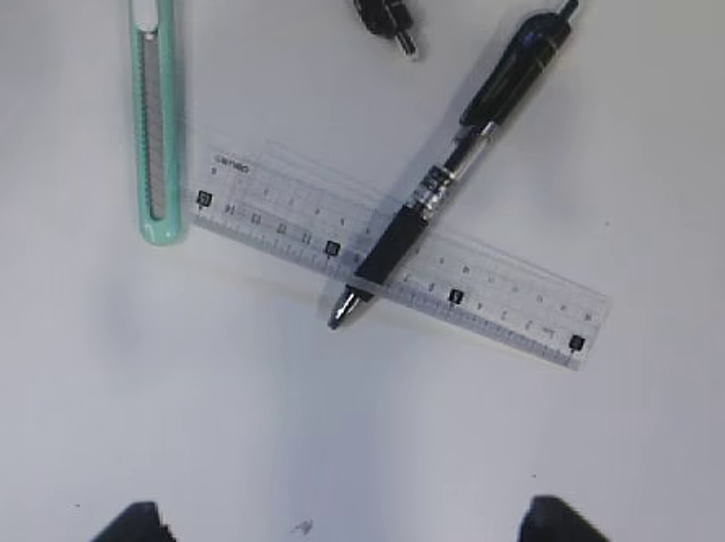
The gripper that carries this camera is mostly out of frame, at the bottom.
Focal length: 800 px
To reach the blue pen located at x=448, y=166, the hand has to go right.
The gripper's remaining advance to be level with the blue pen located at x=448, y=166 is 197 mm.
